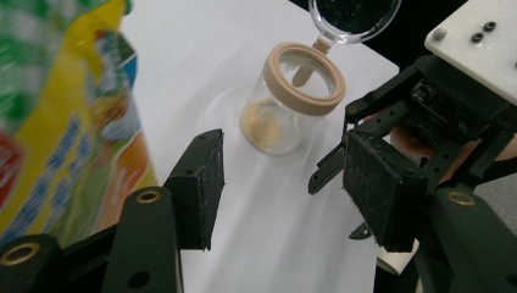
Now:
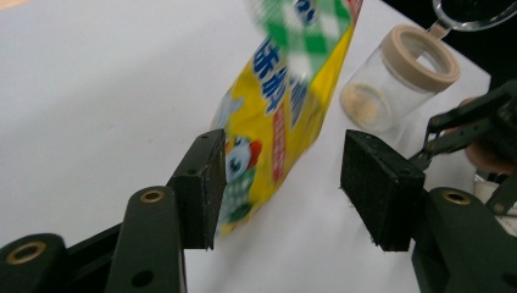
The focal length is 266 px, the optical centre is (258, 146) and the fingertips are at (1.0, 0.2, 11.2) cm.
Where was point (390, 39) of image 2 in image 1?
[269, 66]
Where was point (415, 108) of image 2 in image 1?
[314, 125]
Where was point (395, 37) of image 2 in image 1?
[273, 62]
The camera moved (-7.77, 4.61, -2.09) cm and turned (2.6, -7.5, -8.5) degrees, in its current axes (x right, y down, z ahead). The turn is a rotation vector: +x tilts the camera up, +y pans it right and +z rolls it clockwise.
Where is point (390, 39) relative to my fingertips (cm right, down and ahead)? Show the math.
In image 1: (269, 66)
Lens distortion: small
Corrected for the turn = (269, 66) rotated by (-2.6, 7.5, 8.5) degrees = (315, 83)
Shift in x = 315 - 390 = -75 px
Pixels from centre = 315 - 258 = 57 px
Depth = (focal length * move right - pixels from centre * move ahead) / shift = (266 * (-7.77) - 57 * (-2.09)) / (-75) = (-2066.82 - (-119.13)) / (-75) = -1947.69 / (-75) = 26.0 cm
Right of the camera ≈ 13.1 cm
Down from the camera ≈ -10.6 cm
Offset = (right, down, depth) - fingertips = (13.1, -10.6, 26.0) - (1.0, 0.2, 11.2) = (12.1, -10.8, 14.8) cm
Would the fingertips close on that exact spot? no
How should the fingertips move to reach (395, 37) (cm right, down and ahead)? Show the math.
In image 1: (273, 62)
Lens distortion: small
Corrected for the turn = (273, 62) rotated by (-2.6, 7.5, 8.5) degrees = (319, 79)
Shift in x = 319 - 395 = -76 px
Pixels from centre = 319 - 258 = 61 px
Depth = (focal length * move right - pixels from centre * move ahead) / shift = (266 * (-7.77) - 61 * (-2.09)) / (-76) = (-2066.82 - (-127.49)) / (-76) = -1939.33 / (-76) = 25.5 cm
Right of the camera ≈ 13.3 cm
Down from the camera ≈ -10.6 cm
Offset = (right, down, depth) - fingertips = (13.3, -10.6, 25.5) - (1.0, 0.2, 11.2) = (12.3, -10.8, 14.3) cm
Would the fingertips close on that exact spot? no
